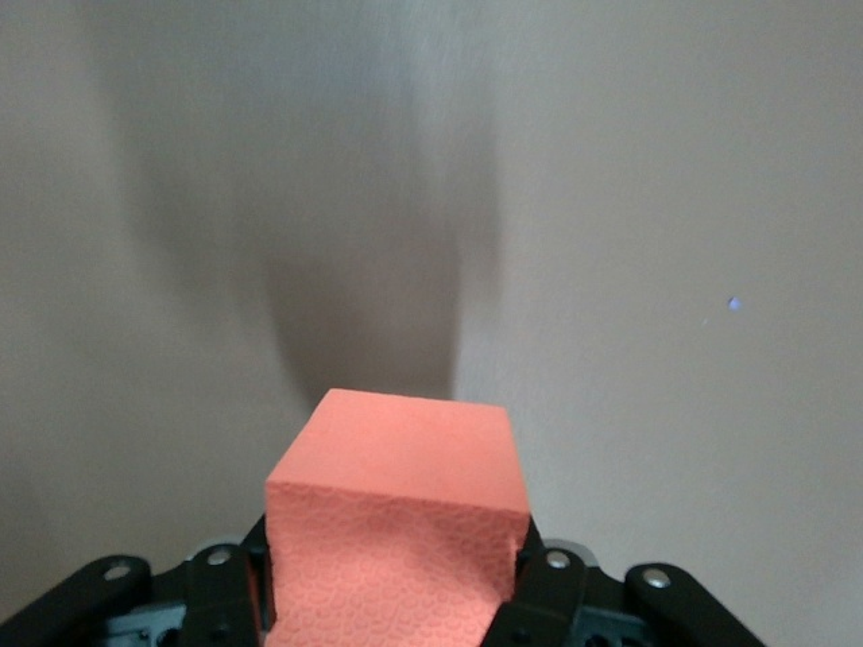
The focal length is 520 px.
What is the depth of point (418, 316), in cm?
22.2
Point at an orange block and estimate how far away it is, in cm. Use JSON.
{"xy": [399, 512], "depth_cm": 11.5}
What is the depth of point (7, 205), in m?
0.201
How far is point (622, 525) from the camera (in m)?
0.255
